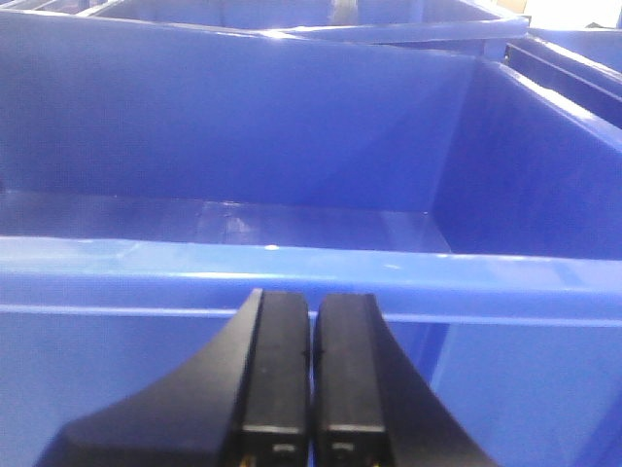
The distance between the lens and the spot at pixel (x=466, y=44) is 18 in.
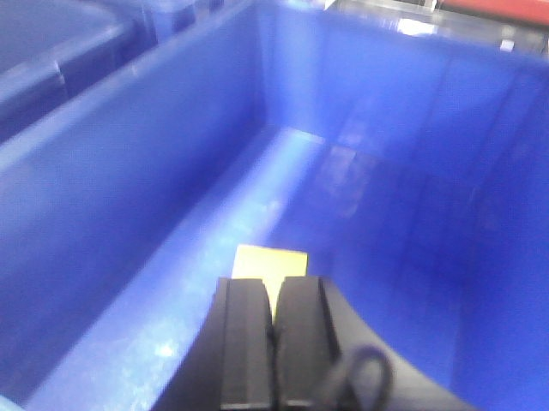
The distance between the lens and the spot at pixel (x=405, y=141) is 20 in.
